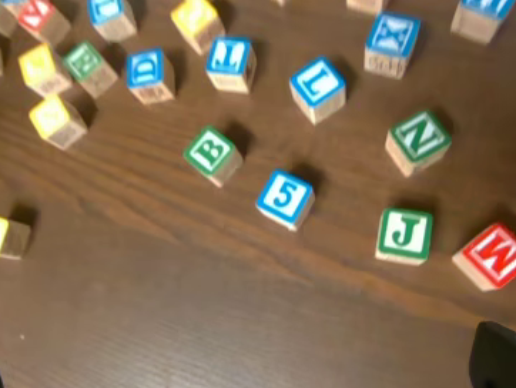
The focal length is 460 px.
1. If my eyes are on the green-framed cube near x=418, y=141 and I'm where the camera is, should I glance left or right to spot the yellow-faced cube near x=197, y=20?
Left.
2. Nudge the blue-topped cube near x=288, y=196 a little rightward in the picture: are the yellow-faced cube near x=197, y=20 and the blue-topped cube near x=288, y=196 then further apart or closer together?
Further apart.
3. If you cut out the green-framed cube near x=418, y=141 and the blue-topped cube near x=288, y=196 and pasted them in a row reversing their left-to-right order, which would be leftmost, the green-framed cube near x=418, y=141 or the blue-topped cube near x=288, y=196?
The green-framed cube.
